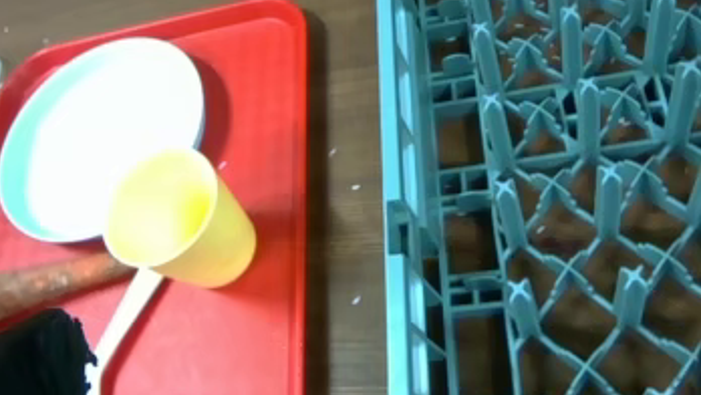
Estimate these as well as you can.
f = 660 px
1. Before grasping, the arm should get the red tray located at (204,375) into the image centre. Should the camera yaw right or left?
left
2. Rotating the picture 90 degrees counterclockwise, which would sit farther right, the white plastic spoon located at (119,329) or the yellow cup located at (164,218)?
the white plastic spoon
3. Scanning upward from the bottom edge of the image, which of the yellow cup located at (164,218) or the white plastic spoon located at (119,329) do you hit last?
the yellow cup
